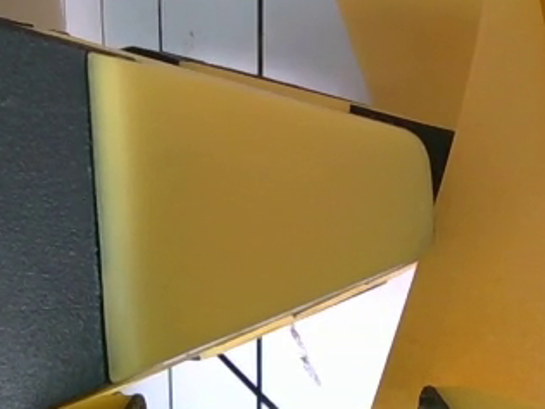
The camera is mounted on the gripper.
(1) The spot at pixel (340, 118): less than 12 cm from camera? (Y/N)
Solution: Y
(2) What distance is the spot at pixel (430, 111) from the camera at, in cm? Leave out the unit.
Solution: 16.3
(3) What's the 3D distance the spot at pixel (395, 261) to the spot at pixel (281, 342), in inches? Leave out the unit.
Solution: 6.6
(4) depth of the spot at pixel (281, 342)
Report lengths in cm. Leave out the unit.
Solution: 24.4
